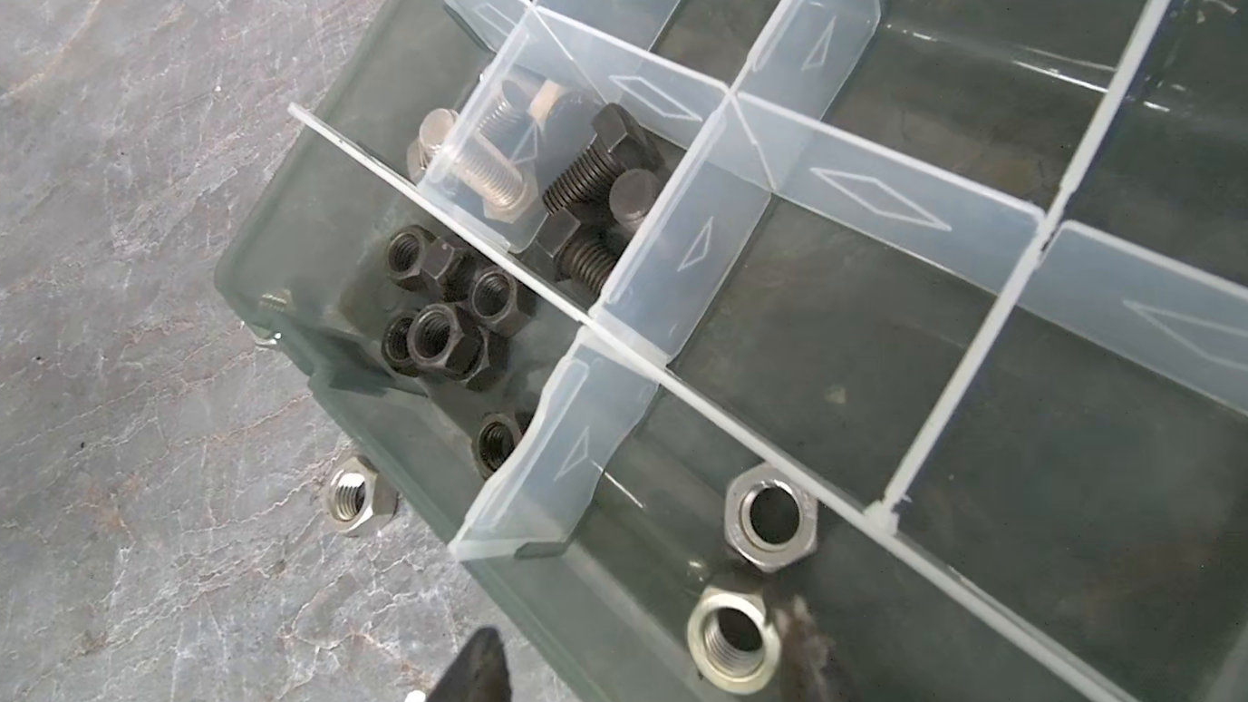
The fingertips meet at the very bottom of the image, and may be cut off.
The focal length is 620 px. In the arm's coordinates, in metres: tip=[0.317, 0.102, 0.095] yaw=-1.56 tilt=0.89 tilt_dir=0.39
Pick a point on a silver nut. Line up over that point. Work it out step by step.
Silver nut: at (731, 638)
Going straight down, the gripper lands at: (726, 624)
Gap right in the image ≈ 0.000 m
Gap up in the image ≈ -0.003 m
Image right, in the arm's axes = (cos(yaw), sin(yaw)) = (cos(-1.56), sin(-1.56)) = (0.011, -1.000)
Image up, in the arm's axes = (-sin(yaw), cos(yaw)) = (1.000, 0.011)
Move = gap right × image right + gap up × image up = 0.000 × (0.011, -1.000) + (-0.003) × (1.000, 0.011) = (-0.003, 0.000) m
Goal = tip + move = (0.317, 0.102) + (-0.003, 0.000) = (0.314, 0.102) m
Distance to move = √((-0.003)² + 0.000²) = 0.003 m
Lined up before the move (within 0.02 m)? 0.003 < 0.02, so yes
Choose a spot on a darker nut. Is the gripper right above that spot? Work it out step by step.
Darker nut: at (769, 521)
Going straight down, the gripper lands at: (726, 624)
Gap right in the image ≈ 0.005 m
Gap up in the image ≈ 0.022 m
Image right, in the arm's axes = (cos(yaw), sin(yaw)) = (cos(-1.56), sin(-1.56)) = (0.011, -1.000)
Image up, in the arm's axes = (-sin(yaw), cos(yaw)) = (1.000, 0.011)
Move = gap right × image right + gap up × image up = 0.005 × (0.011, -1.000) + 0.022 × (1.000, 0.011) = (0.022, -0.005) m
Goal = tip + move = (0.317, 0.102) + (0.022, -0.005) = (0.339, 0.097) m
Distance to move = √(0.022² + (-0.005)²) = 0.023 m
Lined up (within 0.02 m)? 0.023 ≥ 0.02, so no
